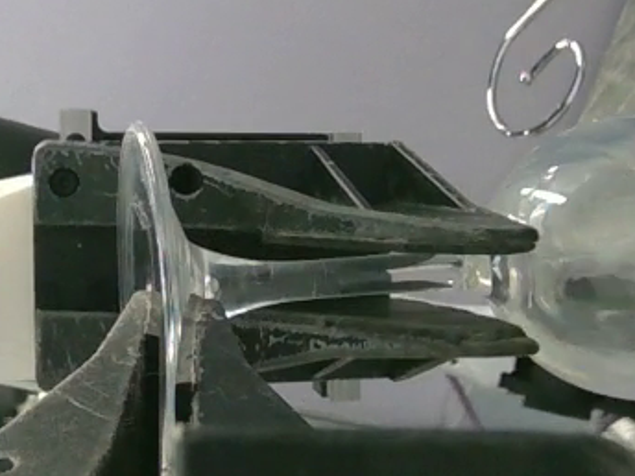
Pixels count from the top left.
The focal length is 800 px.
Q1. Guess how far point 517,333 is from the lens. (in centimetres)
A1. 18.7 cm

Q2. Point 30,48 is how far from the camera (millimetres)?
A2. 774 mm

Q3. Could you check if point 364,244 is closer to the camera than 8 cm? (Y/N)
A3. N

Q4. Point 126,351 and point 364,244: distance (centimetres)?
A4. 8.4 cm

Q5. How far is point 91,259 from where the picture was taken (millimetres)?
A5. 205 mm

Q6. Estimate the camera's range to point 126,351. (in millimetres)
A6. 102 mm

